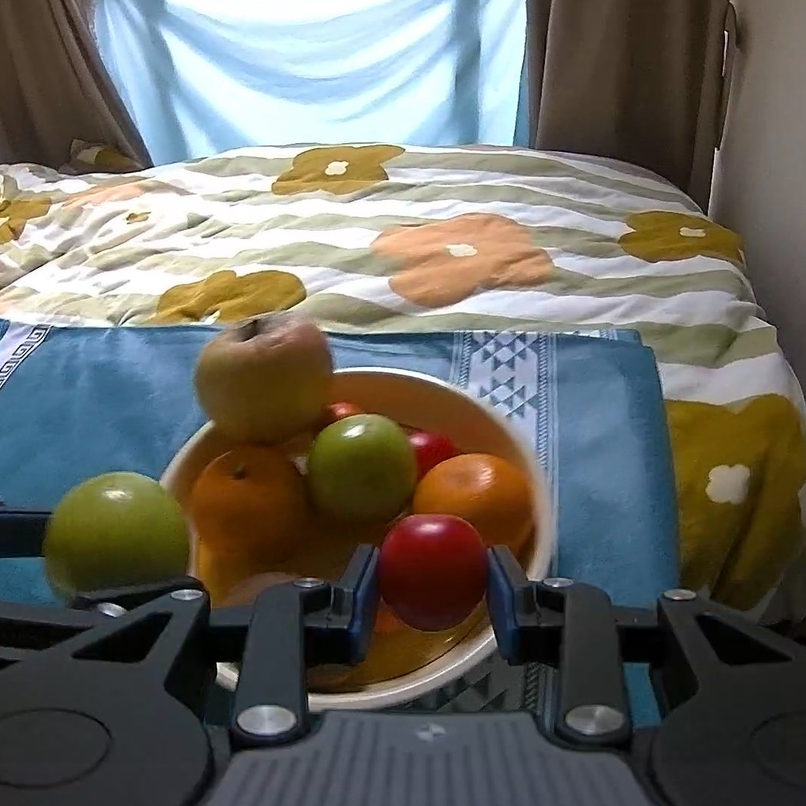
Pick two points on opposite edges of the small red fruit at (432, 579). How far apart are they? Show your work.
Actual span ≈ 3.0 cm
Opposite edges: (432, 514), (432, 631)
Span in the image = 631 - 514 = 117 px
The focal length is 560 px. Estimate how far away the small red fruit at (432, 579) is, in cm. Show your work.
Distance from the camera = focal length · actual span / span in the image = 560 · 3.0 / 117 = 14.4 cm
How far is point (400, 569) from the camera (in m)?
0.132
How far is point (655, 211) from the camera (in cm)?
98.9
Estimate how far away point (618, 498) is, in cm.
29.4
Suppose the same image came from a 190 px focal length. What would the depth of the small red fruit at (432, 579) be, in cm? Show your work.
Distance from the camera = focal length · actual span / span in the image = 190 · 3.0 / 117 = 4.9 cm
